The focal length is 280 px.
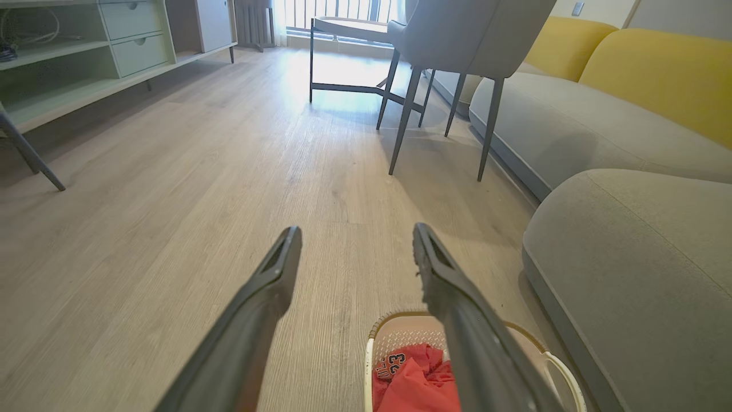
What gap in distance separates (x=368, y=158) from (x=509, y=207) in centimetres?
60.5

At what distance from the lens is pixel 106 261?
0.671 meters

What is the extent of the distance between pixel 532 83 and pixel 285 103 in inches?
53.11

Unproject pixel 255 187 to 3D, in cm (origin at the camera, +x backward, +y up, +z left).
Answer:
(-97.6, 2.4, 38.2)

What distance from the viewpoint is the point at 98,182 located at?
919 millimetres

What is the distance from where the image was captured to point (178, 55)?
1.705 metres

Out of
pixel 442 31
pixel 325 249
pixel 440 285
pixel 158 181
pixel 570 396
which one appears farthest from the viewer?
pixel 158 181

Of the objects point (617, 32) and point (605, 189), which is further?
point (617, 32)

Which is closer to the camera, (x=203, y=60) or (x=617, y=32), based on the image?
(x=617, y=32)

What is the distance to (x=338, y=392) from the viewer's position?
19.28 inches

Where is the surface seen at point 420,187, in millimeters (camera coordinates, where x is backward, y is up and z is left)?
(-1091, 30, -220)

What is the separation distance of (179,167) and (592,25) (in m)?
2.445

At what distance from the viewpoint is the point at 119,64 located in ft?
3.968

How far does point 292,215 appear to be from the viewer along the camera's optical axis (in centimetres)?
87.8

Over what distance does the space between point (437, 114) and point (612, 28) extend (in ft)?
3.849

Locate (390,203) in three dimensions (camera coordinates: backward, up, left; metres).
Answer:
(-0.982, -0.032, -0.095)

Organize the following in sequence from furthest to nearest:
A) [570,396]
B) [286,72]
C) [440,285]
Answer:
1. [286,72]
2. [570,396]
3. [440,285]

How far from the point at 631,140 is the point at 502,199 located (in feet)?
1.384

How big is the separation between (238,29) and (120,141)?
2338 millimetres

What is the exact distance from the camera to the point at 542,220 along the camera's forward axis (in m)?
0.642

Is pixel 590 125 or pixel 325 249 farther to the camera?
pixel 590 125

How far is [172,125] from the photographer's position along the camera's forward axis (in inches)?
51.90

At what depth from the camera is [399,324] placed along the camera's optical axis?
0.489 m
